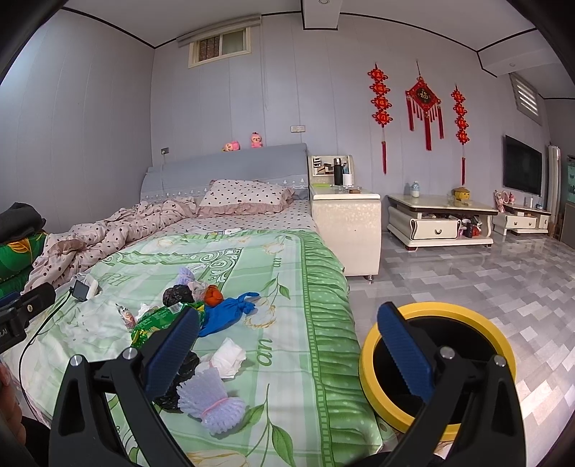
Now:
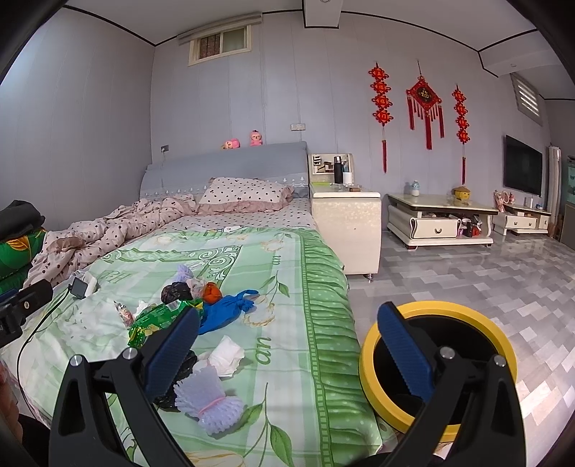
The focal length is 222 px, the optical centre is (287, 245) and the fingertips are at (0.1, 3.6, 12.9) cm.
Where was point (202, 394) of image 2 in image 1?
[205, 395]
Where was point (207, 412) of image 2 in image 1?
[210, 412]
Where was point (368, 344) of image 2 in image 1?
[368, 345]
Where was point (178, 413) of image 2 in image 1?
[181, 414]
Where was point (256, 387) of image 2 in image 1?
[258, 388]
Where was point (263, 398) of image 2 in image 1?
[265, 399]
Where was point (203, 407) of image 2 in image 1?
[206, 408]
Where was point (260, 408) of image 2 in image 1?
[261, 409]
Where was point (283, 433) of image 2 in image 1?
[284, 432]
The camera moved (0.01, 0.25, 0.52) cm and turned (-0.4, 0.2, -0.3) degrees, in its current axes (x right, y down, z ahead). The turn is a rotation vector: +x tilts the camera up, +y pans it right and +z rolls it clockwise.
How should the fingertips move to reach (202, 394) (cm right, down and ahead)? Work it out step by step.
In image 1: (205, 395)
Lens distortion: too large to triangulate
Estimated depth: about 19.2 cm
Right of the camera: about -9.5 cm
Down from the camera: about 16.6 cm
Offset = (right, down, depth) - fingertips = (-9.5, 16.6, 19.2) - (0.1, 3.6, 12.9) = (-9.6, 13.0, 6.3) cm
Between the fingers? no
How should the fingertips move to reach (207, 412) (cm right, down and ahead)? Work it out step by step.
In image 1: (210, 412)
Lens distortion: too large to triangulate
Estimated depth: about 18.0 cm
Right of the camera: about -8.8 cm
Down from the camera: about 18.4 cm
Offset = (right, down, depth) - fingertips = (-8.8, 18.4, 18.0) - (0.1, 3.6, 12.9) = (-8.9, 14.8, 5.1) cm
Between the fingers? no
